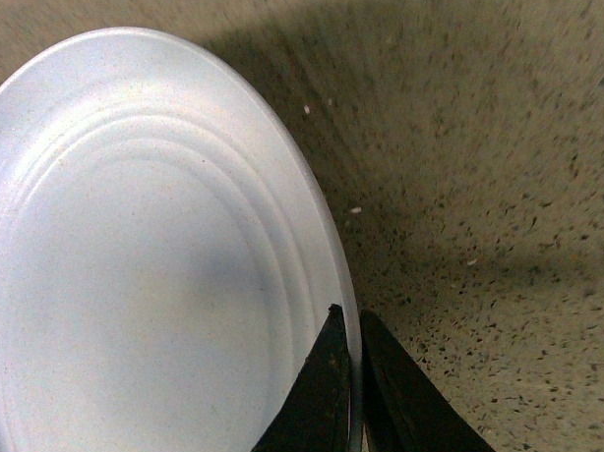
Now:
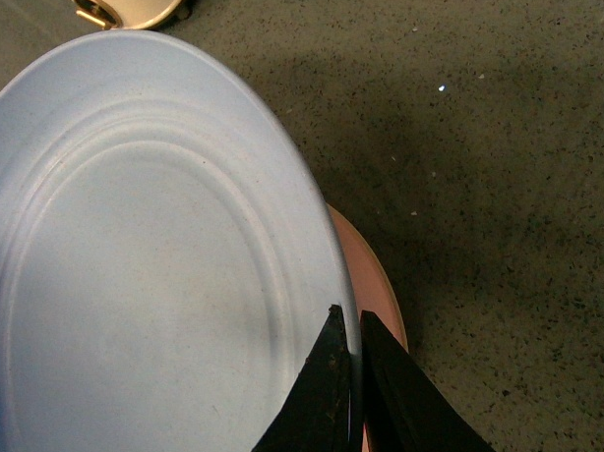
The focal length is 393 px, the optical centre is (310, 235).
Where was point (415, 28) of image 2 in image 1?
out of view
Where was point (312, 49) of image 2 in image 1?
out of view
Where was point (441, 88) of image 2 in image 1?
out of view
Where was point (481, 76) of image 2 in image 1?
out of view
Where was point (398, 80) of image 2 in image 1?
out of view
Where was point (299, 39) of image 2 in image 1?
out of view
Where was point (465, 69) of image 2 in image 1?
out of view
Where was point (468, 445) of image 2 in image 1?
on the gripper
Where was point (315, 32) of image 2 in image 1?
out of view
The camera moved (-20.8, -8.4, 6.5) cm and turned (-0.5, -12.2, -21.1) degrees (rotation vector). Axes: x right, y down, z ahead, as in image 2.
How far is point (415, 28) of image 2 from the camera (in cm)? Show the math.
Match in image 1: out of view, so can't triangulate
Depth by eye ≈ 25.2 cm
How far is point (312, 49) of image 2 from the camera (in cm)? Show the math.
Match in image 1: out of view, so can't triangulate
Depth by eye ≈ 28.3 cm
